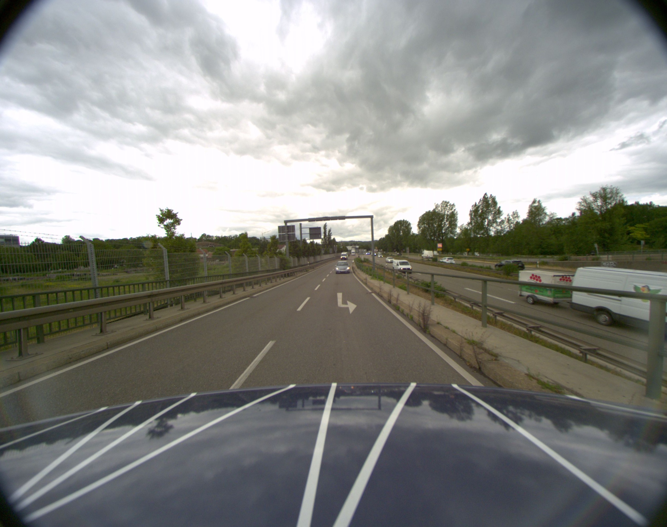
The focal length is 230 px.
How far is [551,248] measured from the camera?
177 ft

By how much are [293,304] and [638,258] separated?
158ft

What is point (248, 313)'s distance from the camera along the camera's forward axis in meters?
8.39

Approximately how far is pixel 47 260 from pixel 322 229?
4263 cm

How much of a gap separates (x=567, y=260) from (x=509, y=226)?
3177cm

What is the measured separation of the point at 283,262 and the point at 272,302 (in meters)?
14.9

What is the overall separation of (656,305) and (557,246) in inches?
2480

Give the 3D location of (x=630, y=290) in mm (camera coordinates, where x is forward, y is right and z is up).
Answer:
(10525, 13300, -1103)

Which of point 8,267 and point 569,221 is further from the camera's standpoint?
point 569,221

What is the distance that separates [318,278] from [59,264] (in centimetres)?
1955

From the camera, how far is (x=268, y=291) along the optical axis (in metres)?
14.9

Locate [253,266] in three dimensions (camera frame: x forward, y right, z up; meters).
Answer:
(16.94, -5.91, -0.06)

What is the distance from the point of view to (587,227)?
42.4 m

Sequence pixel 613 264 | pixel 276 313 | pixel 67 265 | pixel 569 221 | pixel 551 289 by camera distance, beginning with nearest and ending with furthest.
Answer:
pixel 67 265, pixel 276 313, pixel 551 289, pixel 613 264, pixel 569 221

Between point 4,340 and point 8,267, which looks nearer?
point 4,340

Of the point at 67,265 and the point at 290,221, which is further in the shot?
the point at 290,221

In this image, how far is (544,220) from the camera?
55.1 meters

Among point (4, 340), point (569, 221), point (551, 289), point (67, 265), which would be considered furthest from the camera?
point (569, 221)

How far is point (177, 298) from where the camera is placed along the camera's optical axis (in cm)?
749

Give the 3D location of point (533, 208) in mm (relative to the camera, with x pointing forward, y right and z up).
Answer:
(55451, 47068, 13633)

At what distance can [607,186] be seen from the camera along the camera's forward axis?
134ft

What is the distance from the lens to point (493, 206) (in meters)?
71.6

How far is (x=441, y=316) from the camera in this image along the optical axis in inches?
250
